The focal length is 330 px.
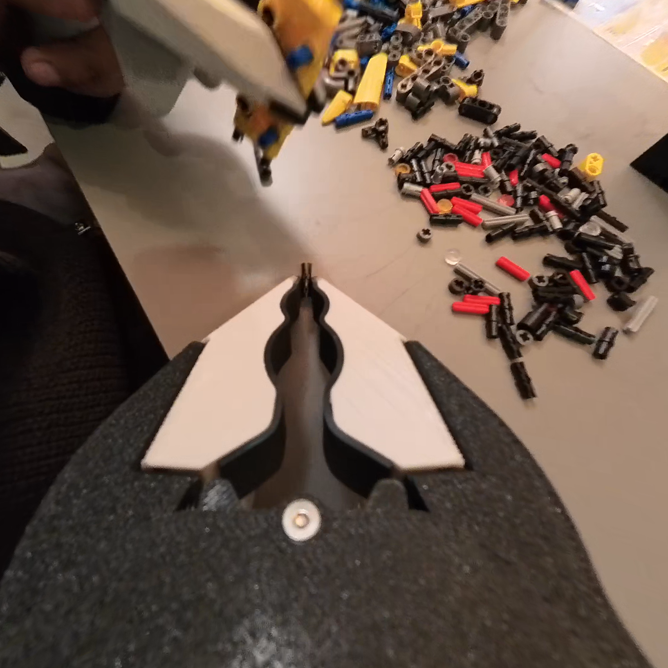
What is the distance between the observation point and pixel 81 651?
0.040m

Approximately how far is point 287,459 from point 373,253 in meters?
0.105

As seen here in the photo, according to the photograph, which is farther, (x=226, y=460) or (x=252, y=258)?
(x=252, y=258)

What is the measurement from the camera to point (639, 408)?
0.512ft

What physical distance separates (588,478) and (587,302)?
80 mm

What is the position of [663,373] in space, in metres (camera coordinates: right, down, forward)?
(0.147, 0.016, 0.162)

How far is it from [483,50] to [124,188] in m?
0.246

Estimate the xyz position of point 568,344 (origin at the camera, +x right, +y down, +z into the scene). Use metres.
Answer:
(0.107, 0.003, 0.162)

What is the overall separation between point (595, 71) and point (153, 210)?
291 millimetres

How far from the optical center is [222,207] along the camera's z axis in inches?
6.60

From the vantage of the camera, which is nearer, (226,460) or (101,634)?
(101,634)

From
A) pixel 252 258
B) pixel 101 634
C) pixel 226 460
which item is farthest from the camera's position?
pixel 252 258

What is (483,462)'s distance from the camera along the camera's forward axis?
6.9cm

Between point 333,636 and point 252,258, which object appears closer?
point 333,636

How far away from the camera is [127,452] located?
6.5cm

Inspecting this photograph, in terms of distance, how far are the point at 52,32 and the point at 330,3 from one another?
0.133 meters

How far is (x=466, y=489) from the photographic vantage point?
6.5 centimetres

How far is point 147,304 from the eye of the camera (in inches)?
5.89

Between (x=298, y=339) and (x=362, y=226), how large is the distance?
0.070m

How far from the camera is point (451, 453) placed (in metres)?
0.070

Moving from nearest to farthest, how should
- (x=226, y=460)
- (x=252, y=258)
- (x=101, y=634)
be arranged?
(x=101, y=634)
(x=226, y=460)
(x=252, y=258)

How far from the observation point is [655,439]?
0.502 feet

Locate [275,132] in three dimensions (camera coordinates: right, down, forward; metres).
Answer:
(-0.023, -0.079, 0.121)
